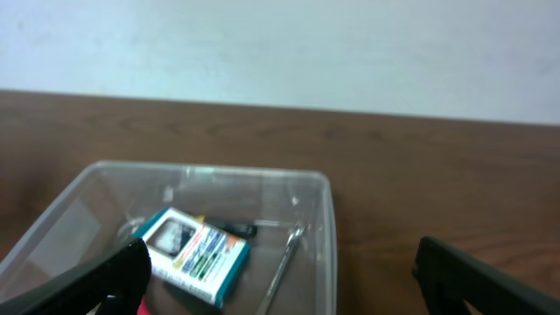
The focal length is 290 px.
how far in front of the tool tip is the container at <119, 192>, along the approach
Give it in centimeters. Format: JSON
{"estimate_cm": 25.7}
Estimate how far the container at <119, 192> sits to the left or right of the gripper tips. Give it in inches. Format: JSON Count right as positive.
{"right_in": -8.6}
